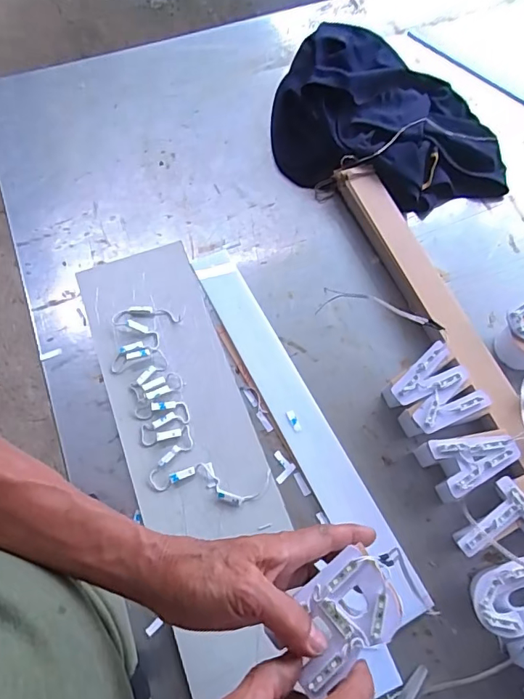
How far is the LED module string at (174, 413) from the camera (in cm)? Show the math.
Opposite edges: (139, 305), (227, 504)
Actual span ~ 24.0 cm
Span in the image = sqrt((227 - 139)**2 + (504 - 305)**2) = 218 px
Focal length ~ 480 px
Distance = focal length * actual span / span in the image = 480 * 24.0 / 218 = 52.8 cm
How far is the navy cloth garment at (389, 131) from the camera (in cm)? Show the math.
Opposite edges: (271, 143), (499, 144)
Actual span ~ 33.1 cm
Span in the image = sqrt((499 - 271)**2 + (144 - 143)**2) = 228 px
Distance = focal length * actual span / span in the image = 480 * 33.1 / 228 = 69.7 cm
